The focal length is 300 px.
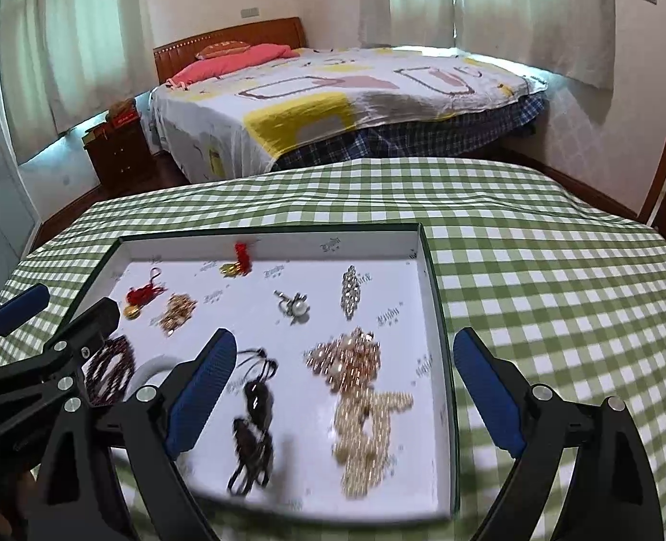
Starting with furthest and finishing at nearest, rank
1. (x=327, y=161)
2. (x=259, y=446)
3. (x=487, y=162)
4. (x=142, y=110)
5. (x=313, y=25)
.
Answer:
(x=313, y=25), (x=142, y=110), (x=327, y=161), (x=487, y=162), (x=259, y=446)

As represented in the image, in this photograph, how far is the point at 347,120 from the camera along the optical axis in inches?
20.83

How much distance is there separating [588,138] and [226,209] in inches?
63.32

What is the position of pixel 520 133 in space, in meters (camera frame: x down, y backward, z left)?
(-0.707, -1.201, -0.983)

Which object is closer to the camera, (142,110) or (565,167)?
(565,167)

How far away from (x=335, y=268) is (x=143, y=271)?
0.217 m

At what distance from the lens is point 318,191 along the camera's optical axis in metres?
0.386

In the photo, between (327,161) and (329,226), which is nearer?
(329,226)

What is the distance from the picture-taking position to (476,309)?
21.2 centimetres

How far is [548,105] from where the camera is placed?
1.017 m

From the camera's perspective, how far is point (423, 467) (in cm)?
13.6

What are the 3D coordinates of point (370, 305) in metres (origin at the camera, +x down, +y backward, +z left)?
(0.027, -0.225, -0.028)

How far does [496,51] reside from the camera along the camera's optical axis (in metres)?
1.002

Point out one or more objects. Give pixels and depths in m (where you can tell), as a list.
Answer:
- crystal brooch (350, 292): 0.237 m
- pearl ring (295, 308)
- pearl strand (370, 428)
- shallow white tray (429, 281): 0.205 m
- dark necklace (252, 423)

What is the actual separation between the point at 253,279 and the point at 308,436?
0.482 ft

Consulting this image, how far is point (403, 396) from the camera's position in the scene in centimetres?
16.9

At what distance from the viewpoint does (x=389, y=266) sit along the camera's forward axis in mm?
251

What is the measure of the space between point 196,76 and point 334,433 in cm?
212.0
